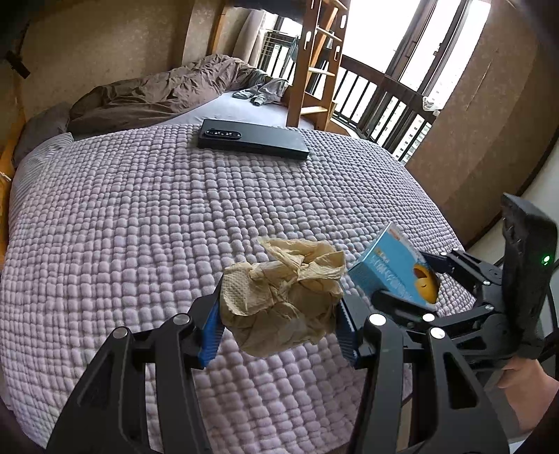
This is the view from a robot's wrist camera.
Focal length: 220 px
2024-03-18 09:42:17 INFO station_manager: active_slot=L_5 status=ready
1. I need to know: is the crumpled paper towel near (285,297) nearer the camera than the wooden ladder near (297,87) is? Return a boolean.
true
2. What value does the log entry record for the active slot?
L_5
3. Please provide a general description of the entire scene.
The photograph shows a bed with a textured, pale lilac-grey cover, above which black grippers hold a crumpled beige item and a blue and white object. A flat, dark rectangular object and a heap of brown fabric lie farther back. A wooden ladder and a dark railing stand beside bright windows in the background.
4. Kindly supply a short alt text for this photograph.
Black grippers hold objects above a bed with a textured cover.
